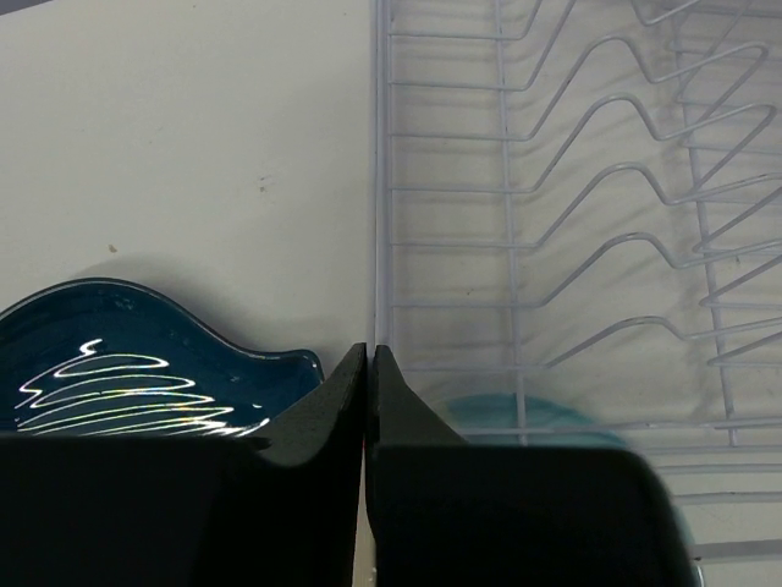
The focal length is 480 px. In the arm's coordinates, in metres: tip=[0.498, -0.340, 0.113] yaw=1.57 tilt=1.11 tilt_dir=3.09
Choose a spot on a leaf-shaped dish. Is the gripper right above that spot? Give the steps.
Leaf-shaped dish: pixel (110, 367)
Where the gripper would land: (357, 373)
Offset right in the picture: about -0.111 m
Offset up in the picture: about -0.001 m
Picture right, in the arm's axes = (cos(yaw), sin(yaw)) = (cos(1.57), sin(1.57)) = (0.001, 1.000)
Picture up, in the arm's axes = (-sin(yaw), cos(yaw)) = (-1.000, 0.001)
Move = offset right * picture right + offset up * picture up = -0.111 * (0.001, 1.000) + (-0.001) * (-1.000, 0.001) = (0.001, -0.111) m
New position = tip + move = (0.498, -0.340) + (0.001, -0.111) = (0.499, -0.451) m
Length of the move = sqrt(0.001^2 + (-0.111)^2) = 0.111 m
Lined up (within 0.02 m)? 0.111 >= 0.02, so no
